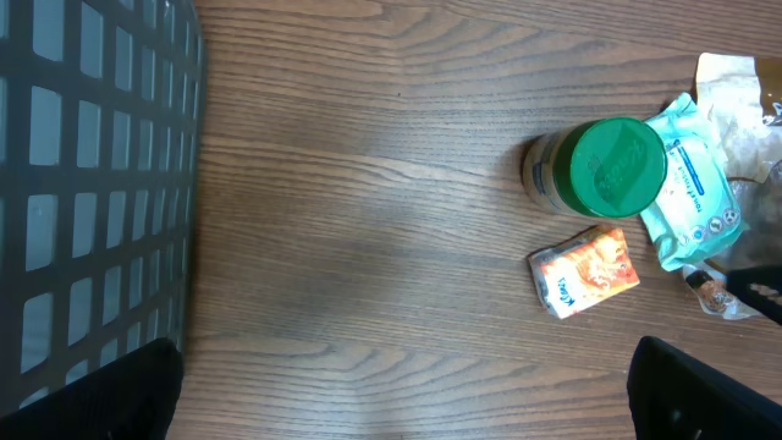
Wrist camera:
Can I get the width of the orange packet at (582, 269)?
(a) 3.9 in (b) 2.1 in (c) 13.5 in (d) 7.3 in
(b) 2.1 in

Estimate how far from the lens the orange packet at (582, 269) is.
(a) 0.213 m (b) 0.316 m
(b) 0.316 m

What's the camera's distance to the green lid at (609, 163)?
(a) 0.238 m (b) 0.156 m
(a) 0.238 m

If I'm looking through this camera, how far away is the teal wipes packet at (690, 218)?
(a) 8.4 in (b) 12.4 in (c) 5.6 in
(b) 12.4 in

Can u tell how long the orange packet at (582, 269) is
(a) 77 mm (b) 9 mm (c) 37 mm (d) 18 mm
(a) 77 mm

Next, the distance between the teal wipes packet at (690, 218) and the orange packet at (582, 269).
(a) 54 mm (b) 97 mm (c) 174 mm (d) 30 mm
(b) 97 mm

